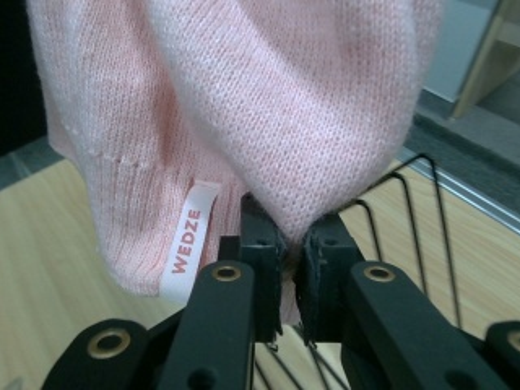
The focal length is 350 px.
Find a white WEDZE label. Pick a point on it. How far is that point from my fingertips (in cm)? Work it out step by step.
Where the fingertips would meet: pixel (280, 221), depth ≈ 11.2 cm
White WEDZE label: pixel (181, 272), depth ≈ 11.6 cm
Forward = object depth - fingertip depth = 11.6 - 11.2 = 0.4 cm
Right of the fingertips ≈ -3.2 cm
Down from the fingertips ≈ 1.7 cm
Total distance = √(forward² + right² + down²) = √(0.4² + (-3.2)² + 1.7²) = 3.6 cm
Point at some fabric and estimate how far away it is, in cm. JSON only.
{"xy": [242, 93], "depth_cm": 8.6}
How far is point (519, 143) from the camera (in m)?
1.241
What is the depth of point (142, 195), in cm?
11.7
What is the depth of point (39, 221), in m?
0.435
